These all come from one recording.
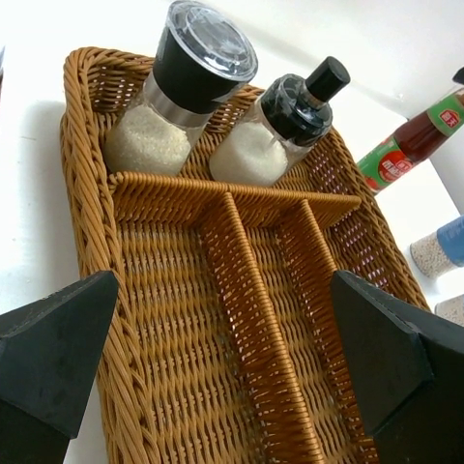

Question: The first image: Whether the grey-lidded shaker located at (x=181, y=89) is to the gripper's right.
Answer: No.

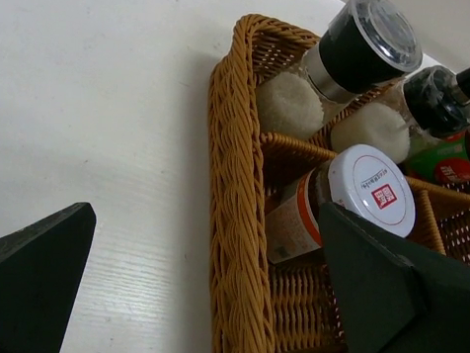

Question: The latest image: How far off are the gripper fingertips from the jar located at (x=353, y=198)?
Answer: About 10.2 cm.

